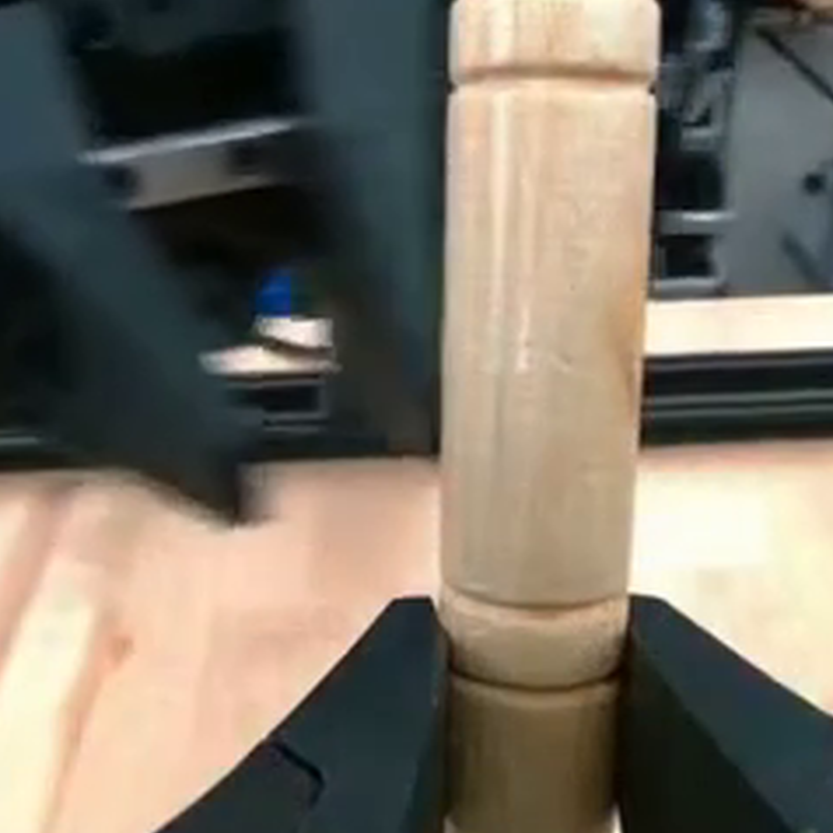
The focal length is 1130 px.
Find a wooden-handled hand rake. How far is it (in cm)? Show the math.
Position in the image: (547, 271)
Edge pixels: (442, 441), (638, 445)
Span in pixels = √((638 − 442)² + (445 − 441)²) = 196 px
True span ≈ 1.7 cm
Depth = focal length × true span / span in pixels = 1130 × 1.7 / 196 = 9.8 cm
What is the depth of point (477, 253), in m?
0.093
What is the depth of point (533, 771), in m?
0.098
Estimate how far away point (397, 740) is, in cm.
7.5
